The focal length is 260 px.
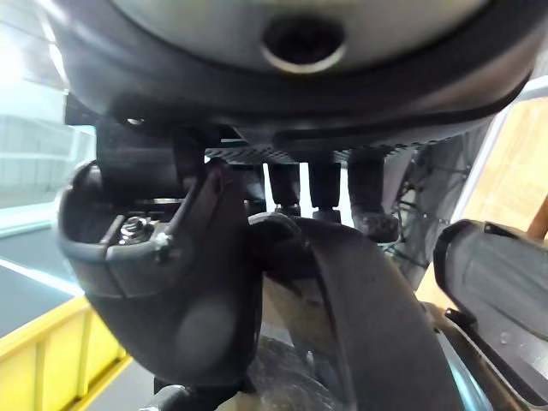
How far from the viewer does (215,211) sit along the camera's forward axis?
0.062 metres

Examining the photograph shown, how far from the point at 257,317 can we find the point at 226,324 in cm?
1.2

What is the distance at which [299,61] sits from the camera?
0.046 m

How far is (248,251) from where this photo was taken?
0.238 ft

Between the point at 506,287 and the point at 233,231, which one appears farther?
the point at 506,287

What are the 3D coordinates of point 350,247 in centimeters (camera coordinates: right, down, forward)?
(1.9, 1.0, 6.8)

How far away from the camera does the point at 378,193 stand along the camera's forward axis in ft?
0.379

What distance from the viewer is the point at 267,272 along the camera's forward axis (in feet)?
0.255

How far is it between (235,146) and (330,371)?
0.061m

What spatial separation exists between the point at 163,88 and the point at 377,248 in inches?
2.51

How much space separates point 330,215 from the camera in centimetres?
14.0

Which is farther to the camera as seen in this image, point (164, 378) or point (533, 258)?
point (533, 258)

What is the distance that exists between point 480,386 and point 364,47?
167mm

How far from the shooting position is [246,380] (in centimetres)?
8.0

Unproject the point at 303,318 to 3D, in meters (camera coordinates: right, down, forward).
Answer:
(0.006, 0.028, 0.067)

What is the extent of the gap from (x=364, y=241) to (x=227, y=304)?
0.039 meters

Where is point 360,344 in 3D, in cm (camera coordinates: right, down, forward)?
(1.7, 2.8, 5.5)

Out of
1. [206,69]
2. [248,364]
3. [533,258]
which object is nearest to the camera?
[206,69]

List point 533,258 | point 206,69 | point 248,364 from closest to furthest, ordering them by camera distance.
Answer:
point 206,69 → point 248,364 → point 533,258

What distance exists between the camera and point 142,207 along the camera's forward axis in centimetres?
6.0

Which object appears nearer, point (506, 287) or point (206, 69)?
point (206, 69)

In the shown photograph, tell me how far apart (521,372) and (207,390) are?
7.99 inches

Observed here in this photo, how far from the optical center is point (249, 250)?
2.88 inches
